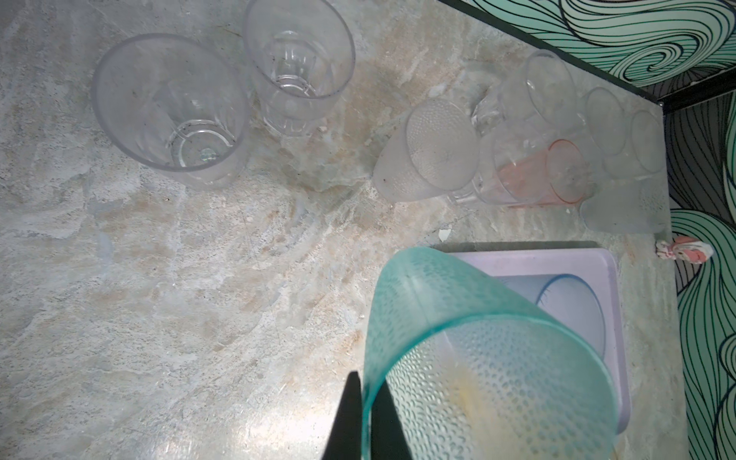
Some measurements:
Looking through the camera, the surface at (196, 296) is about 234 mm away.
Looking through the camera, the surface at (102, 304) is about 211 mm away.
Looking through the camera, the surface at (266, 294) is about 254 mm away.
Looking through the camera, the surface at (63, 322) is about 202 mm away.
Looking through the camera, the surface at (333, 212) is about 285 mm away.
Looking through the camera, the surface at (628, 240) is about 474 mm away.
